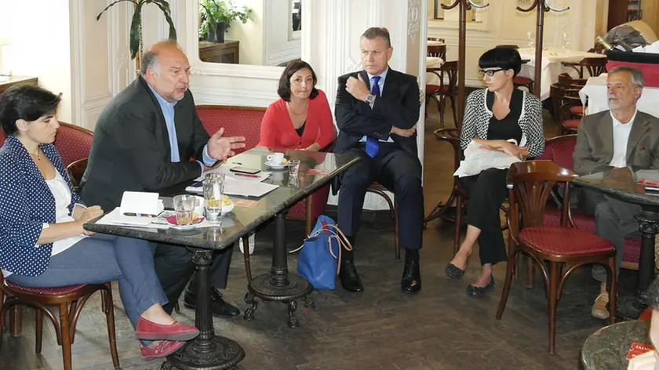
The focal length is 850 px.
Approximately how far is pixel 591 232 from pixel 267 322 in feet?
6.36

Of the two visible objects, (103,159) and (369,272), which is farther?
(369,272)

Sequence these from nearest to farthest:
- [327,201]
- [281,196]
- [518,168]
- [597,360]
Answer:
[597,360] < [281,196] < [518,168] < [327,201]

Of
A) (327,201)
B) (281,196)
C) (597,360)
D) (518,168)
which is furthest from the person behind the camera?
(327,201)

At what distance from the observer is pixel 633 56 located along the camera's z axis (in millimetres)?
6055

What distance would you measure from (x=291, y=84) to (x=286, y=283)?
4.78 feet

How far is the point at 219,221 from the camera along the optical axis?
11.4 feet

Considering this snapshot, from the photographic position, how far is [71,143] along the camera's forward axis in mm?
5203

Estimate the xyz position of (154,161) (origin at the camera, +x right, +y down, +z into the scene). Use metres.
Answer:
(-0.80, -0.11, 3.94)

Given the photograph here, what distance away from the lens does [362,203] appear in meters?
5.37

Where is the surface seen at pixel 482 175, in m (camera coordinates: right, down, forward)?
(0.94, -0.06, 5.24)

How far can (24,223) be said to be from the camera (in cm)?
363

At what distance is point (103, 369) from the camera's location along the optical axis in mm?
4078

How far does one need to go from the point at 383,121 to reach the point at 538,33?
1.58m

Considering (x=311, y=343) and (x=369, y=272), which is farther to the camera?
(x=369, y=272)

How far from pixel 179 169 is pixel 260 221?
2.14 feet

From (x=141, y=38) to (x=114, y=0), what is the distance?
35 cm

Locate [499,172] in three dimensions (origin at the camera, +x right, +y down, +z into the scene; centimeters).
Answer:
(104, -7, 523)

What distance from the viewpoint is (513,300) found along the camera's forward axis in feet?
16.6

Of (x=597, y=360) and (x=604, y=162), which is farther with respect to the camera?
(x=604, y=162)

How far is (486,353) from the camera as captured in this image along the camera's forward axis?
4.34 meters

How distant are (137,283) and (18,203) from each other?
0.61 meters

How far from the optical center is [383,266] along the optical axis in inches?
221
